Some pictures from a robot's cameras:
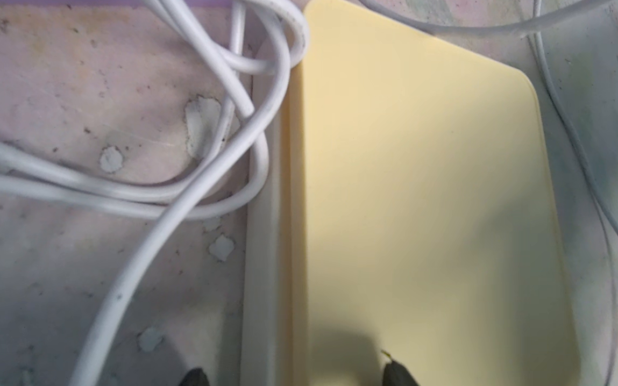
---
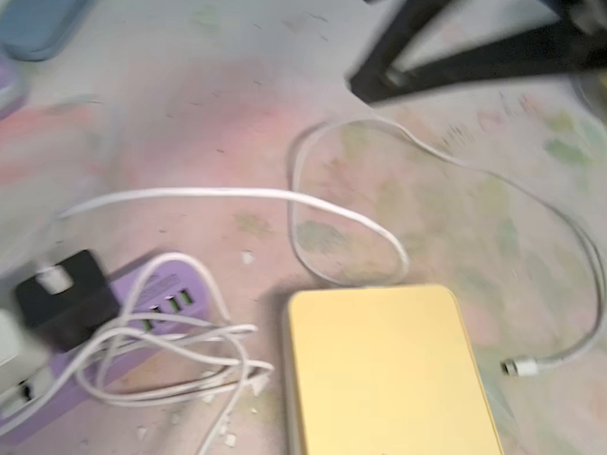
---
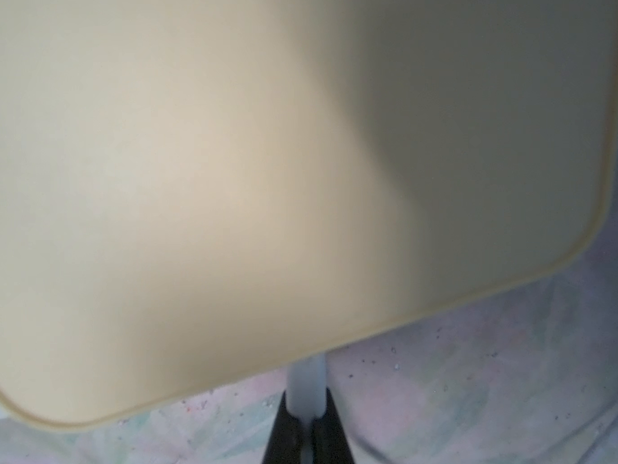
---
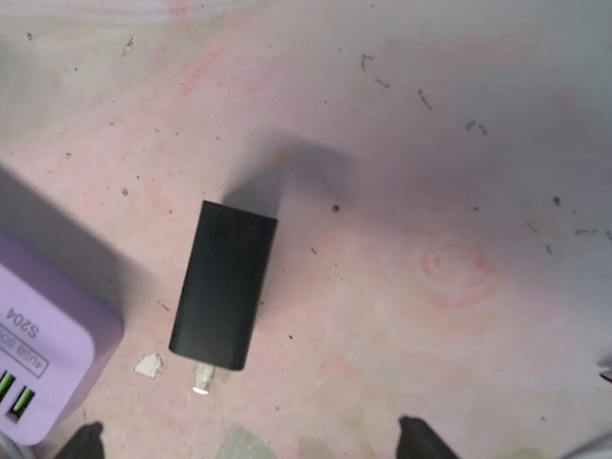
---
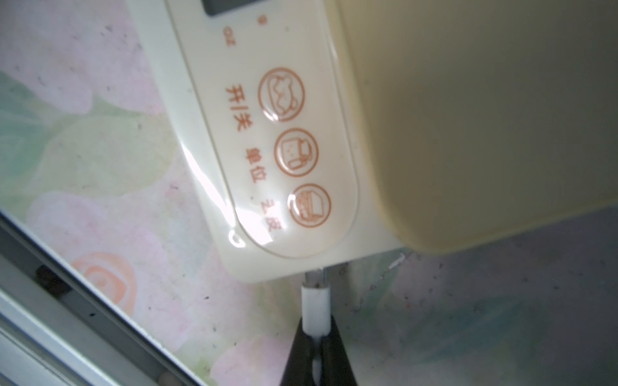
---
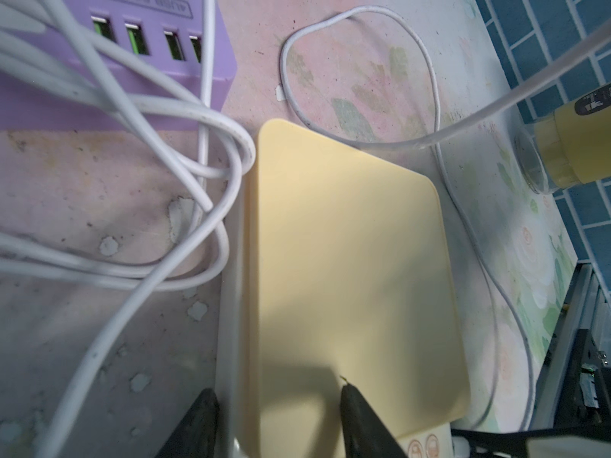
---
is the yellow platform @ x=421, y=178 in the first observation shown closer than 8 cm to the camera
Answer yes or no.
no
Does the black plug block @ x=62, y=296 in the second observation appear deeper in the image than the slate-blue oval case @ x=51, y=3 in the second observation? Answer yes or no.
no
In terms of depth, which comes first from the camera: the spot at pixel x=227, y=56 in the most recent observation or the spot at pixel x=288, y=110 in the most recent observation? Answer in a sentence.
The spot at pixel x=227, y=56 in the most recent observation is in front.
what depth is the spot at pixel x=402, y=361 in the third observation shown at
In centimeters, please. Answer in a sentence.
The camera is 12.1 cm from the spot at pixel x=402, y=361 in the third observation shown.
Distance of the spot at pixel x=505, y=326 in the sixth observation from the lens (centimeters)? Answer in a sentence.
It's about 27.3 cm away.
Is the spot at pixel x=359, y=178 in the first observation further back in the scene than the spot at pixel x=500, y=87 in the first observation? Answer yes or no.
no
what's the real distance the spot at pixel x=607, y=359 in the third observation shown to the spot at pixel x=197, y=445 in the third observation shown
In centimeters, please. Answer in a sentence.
It comes to 18.2 cm.
